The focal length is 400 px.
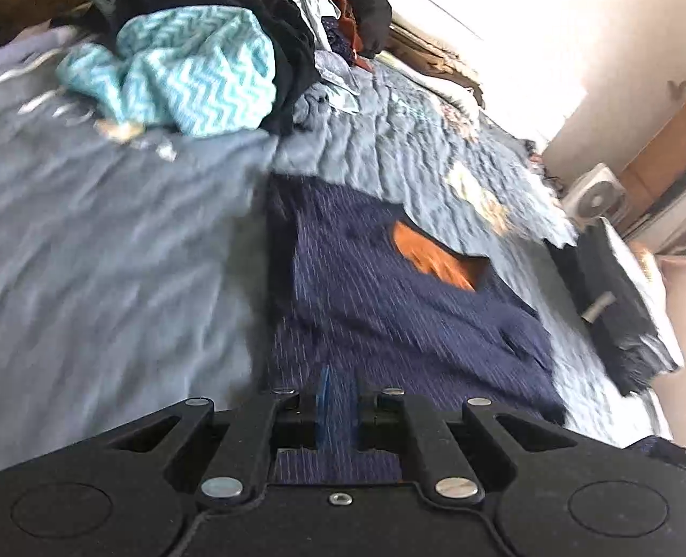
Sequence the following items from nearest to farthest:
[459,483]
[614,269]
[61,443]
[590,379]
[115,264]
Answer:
[459,483]
[61,443]
[115,264]
[590,379]
[614,269]

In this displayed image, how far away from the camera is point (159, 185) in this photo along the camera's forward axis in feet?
1.097

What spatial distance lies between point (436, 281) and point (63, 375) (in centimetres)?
39.9

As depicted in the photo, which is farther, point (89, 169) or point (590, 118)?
point (590, 118)

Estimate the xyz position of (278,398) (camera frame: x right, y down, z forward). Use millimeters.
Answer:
(-17, 31, 101)

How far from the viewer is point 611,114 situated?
164.5 cm

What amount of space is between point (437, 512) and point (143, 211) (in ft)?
1.082

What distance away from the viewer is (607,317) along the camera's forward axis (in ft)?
2.379

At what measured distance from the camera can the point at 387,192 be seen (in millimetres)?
602

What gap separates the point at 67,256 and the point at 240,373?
0.520 ft

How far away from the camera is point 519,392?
437 mm

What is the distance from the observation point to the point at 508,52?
147.0 centimetres

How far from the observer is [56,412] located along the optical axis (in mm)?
184

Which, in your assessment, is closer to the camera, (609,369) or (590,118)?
(609,369)

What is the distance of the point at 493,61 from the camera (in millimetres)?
1492

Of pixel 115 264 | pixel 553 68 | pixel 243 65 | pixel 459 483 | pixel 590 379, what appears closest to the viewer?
pixel 459 483

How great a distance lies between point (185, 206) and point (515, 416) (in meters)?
0.332

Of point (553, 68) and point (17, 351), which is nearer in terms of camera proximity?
point (17, 351)

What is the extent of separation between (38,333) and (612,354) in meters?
0.925

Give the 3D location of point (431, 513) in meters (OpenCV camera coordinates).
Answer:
(0.014, 0.037, 0.055)

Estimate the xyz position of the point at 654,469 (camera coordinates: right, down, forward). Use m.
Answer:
(0.060, 0.037, 0.053)

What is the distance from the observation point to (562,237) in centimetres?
111.6

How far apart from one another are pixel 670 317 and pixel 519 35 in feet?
4.755
